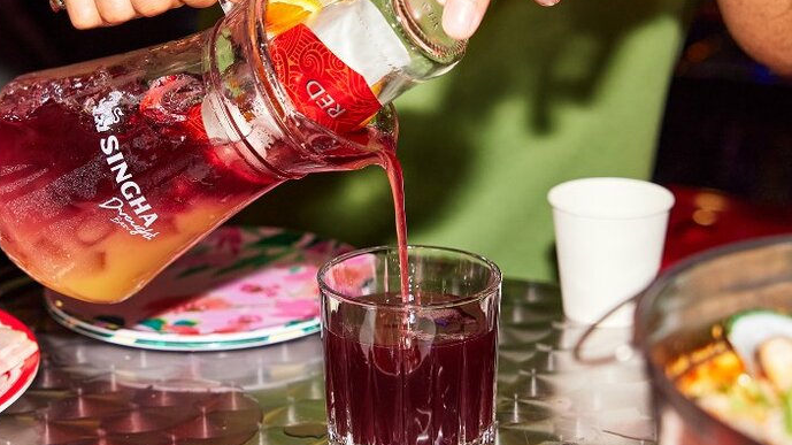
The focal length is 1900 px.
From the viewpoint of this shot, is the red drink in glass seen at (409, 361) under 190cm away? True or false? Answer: True
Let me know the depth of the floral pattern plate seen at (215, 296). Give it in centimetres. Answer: 108.6cm
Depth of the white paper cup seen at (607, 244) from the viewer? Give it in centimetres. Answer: 101.7cm
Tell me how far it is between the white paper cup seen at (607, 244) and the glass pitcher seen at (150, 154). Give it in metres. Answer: 0.275m
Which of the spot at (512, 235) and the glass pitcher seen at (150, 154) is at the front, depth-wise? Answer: The glass pitcher seen at (150, 154)
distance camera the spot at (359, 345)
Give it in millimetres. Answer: 873mm
